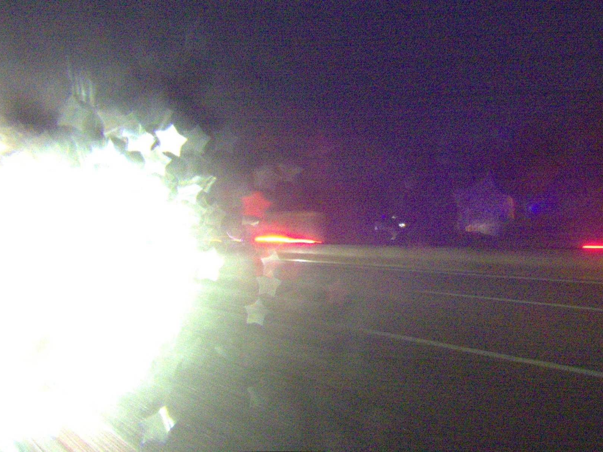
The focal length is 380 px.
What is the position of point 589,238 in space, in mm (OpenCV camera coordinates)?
(10980, 471, 14826)

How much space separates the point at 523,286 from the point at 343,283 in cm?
431

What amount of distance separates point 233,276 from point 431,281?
5.97 metres

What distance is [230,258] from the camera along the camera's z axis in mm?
20045

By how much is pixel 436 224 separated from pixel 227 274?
109 ft

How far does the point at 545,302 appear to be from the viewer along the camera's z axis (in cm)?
749

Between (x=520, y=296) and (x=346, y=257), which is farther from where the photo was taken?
(x=346, y=257)

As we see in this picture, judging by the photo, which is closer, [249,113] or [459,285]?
[249,113]

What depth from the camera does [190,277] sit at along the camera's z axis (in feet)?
38.8

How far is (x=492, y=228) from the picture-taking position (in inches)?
1484

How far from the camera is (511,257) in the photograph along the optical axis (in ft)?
39.5

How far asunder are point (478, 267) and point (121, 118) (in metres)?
12.9

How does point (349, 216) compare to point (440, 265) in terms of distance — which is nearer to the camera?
point (440, 265)

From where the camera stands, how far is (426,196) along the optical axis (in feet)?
135

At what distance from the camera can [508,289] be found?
893 cm

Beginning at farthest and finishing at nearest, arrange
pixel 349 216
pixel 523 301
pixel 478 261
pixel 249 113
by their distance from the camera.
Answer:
pixel 349 216
pixel 478 261
pixel 523 301
pixel 249 113

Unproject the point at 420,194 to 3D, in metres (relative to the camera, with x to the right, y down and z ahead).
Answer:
(12.81, -3.26, 41.22)

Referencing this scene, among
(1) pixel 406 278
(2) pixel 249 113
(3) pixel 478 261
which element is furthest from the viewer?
(3) pixel 478 261

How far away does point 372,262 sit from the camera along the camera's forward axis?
48.8 ft

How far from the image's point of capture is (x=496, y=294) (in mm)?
8134

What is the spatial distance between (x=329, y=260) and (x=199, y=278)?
252 inches

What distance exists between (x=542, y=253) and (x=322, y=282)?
6.77 m

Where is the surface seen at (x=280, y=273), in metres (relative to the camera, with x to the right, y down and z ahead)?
(-0.72, 1.55, 12.57)
